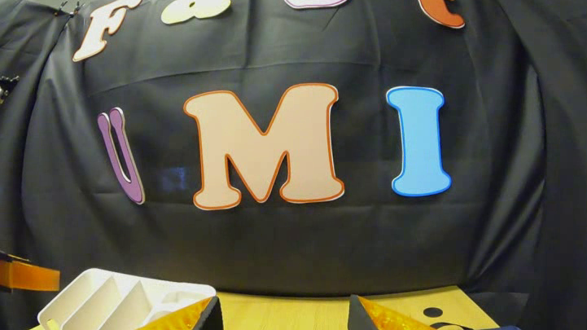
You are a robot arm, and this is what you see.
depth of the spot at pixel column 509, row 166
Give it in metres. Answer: 0.584 metres.
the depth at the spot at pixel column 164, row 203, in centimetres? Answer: 63.6 centimetres.
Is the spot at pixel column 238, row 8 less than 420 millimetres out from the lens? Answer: No.
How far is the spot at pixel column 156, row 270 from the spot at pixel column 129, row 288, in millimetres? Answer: 297 millimetres.
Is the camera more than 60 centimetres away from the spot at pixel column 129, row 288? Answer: No.
